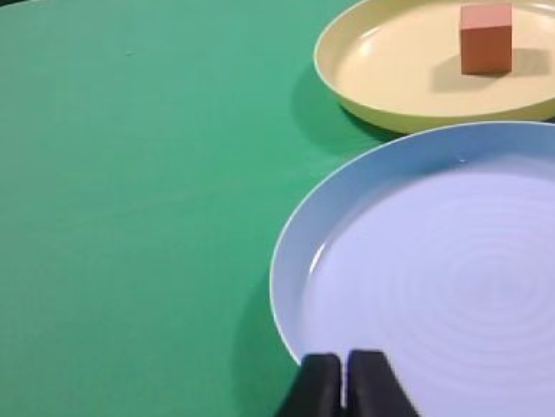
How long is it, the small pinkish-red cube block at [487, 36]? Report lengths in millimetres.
47 mm
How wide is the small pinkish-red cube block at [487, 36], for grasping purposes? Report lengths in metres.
0.031 m
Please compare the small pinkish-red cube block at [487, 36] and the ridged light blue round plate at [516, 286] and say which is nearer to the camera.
the ridged light blue round plate
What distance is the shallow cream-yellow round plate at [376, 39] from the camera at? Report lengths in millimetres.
515 mm
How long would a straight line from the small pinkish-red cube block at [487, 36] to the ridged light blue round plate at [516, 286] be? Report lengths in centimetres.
19.8 cm
